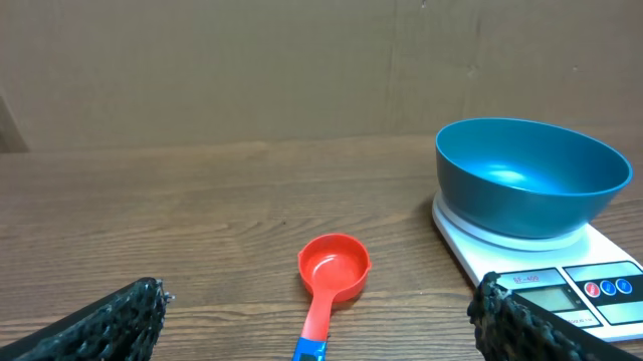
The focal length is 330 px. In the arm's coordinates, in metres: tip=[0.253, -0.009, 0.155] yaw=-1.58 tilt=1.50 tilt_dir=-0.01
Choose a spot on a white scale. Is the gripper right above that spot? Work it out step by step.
White scale: pixel (573, 281)
Spot straight below the gripper: below the picture
Offset right in the picture ~ 0.217 m
Offset up in the picture ~ 0.134 m
Picture right, in the arm's axes = (cos(yaw), sin(yaw)) = (cos(-1.58), sin(-1.58)) = (-0.009, -1.000)
Picture up, in the arm's axes = (-sin(yaw), cos(yaw)) = (1.000, -0.009)
Move = offset right * picture right + offset up * picture up = 0.217 * (-0.009, -1.000) + 0.134 * (1.000, -0.009) = (0.132, -0.218) m
Target = tip + move = (0.253, -0.009) + (0.132, -0.218) = (0.385, -0.227) m
Length of the move = sqrt(0.132**2 + (-0.218)**2) = 0.255 m
Lined up (within 0.02 m)? 0.255 >= 0.02, so no
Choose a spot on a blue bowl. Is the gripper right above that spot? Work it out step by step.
Blue bowl: pixel (531, 174)
Spot straight below the gripper: below the picture
Offset right in the picture ~ 0.247 m
Offset up in the picture ~ 0.270 m
Picture right, in the arm's axes = (cos(yaw), sin(yaw)) = (cos(-1.58), sin(-1.58)) = (-0.009, -1.000)
Picture up, in the arm's axes = (-sin(yaw), cos(yaw)) = (1.000, -0.009)
Move = offset right * picture right + offset up * picture up = 0.247 * (-0.009, -1.000) + 0.270 * (1.000, -0.009) = (0.268, -0.249) m
Target = tip + move = (0.253, -0.009) + (0.268, -0.249) = (0.521, -0.258) m
Length of the move = sqrt(0.268**2 + (-0.249)**2) = 0.366 m
Lined up (within 0.02 m)? 0.366 >= 0.02, so no
